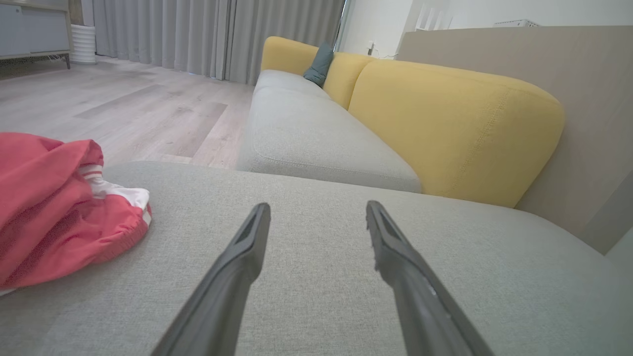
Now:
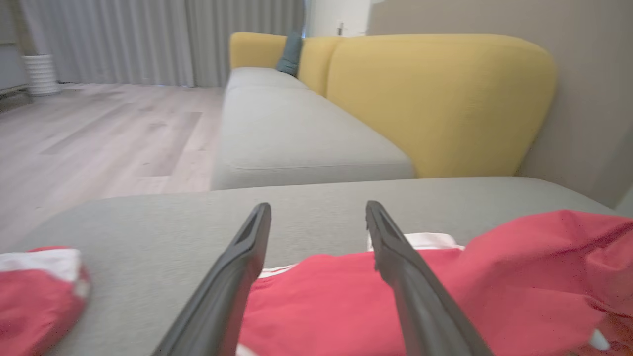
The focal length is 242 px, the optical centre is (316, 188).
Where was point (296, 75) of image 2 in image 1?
[322, 85]
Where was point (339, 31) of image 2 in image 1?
[369, 51]
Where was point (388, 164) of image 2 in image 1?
[399, 178]
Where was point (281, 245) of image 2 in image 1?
[305, 220]
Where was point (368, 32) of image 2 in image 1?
[396, 57]
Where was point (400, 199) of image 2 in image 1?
[407, 205]
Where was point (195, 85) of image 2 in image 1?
[223, 78]
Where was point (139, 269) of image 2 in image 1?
[191, 216]
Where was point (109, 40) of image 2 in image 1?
[150, 23]
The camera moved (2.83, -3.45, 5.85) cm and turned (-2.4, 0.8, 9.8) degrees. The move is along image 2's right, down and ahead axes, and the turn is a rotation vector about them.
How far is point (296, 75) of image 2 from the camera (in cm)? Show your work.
Match in image 1: (322, 85)
Lens distortion: small
Corrected for the turn = (322, 85) rotated by (2.4, -0.8, -9.8) degrees = (300, 74)
Shift in x = 300 - 296 = 4 px, too small to triangulate
Estimated depth ≈ 224.3 cm
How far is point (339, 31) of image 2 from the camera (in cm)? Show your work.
Match in image 1: (369, 51)
Lens distortion: small
Corrected for the turn = (369, 51) rotated by (2.4, -0.8, -9.8) degrees = (341, 31)
Shift in x = 341 - 339 = 2 px, too small to triangulate
Estimated depth ≈ 210.5 cm
